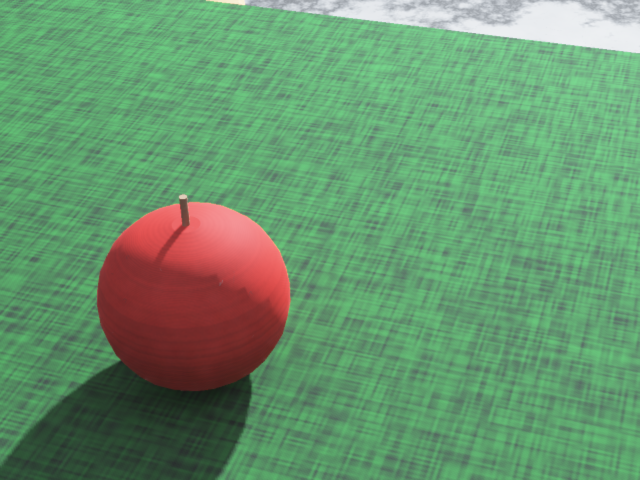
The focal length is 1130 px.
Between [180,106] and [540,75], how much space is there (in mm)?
171

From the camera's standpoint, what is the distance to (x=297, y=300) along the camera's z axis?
406 mm

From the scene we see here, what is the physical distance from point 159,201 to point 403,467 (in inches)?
6.77

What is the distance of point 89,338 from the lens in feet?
1.287

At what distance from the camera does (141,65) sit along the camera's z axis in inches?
21.95

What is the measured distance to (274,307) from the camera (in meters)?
0.349

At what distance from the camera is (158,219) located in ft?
1.156

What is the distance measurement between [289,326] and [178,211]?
0.065m

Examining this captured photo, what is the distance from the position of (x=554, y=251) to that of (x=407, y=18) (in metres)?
1.687

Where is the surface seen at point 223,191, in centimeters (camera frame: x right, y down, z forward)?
(-4.0, -2.0, 46.5)

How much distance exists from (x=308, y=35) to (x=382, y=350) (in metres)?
0.244

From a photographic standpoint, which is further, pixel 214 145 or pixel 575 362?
pixel 214 145

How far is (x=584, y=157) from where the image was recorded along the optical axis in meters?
0.479

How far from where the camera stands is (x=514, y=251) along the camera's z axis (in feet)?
1.401

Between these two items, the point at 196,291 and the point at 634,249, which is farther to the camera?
the point at 634,249

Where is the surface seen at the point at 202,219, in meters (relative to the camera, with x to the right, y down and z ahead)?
(-0.036, -0.006, 0.350)

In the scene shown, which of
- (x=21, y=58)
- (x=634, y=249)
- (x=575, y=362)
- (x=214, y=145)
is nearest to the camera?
(x=575, y=362)

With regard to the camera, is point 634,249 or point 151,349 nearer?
point 151,349

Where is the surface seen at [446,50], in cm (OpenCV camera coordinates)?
(6.3, -9.4, 56.3)

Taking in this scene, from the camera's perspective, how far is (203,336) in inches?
13.24

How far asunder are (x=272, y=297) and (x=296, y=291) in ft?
0.207

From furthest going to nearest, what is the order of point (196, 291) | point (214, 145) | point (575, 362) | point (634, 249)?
point (214, 145)
point (634, 249)
point (575, 362)
point (196, 291)

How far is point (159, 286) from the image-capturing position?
335mm
